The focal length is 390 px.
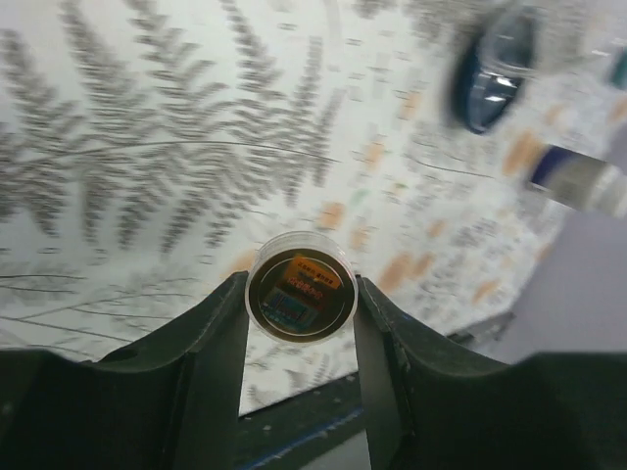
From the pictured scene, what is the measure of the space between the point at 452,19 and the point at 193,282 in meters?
0.191

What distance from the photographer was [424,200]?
283 mm

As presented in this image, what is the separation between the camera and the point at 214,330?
0.088 m

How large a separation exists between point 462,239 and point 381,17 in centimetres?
25.4

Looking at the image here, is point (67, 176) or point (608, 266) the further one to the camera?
point (608, 266)

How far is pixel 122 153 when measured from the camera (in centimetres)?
12.9

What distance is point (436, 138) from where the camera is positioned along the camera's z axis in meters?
0.251

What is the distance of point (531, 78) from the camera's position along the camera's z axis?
0.977ft

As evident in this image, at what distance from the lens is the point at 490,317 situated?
0.634 meters

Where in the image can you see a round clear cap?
(299, 292)

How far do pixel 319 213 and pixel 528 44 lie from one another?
0.569ft

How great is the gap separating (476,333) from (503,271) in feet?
0.459

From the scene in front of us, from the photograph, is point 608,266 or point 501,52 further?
point 608,266

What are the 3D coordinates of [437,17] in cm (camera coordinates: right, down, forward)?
(6.8, -11.4, 19.5)

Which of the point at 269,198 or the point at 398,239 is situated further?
the point at 398,239

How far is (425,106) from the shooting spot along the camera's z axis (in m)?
0.226

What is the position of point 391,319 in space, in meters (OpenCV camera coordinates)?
(0.022, 0.021, 0.098)

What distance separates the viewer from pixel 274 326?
115 mm
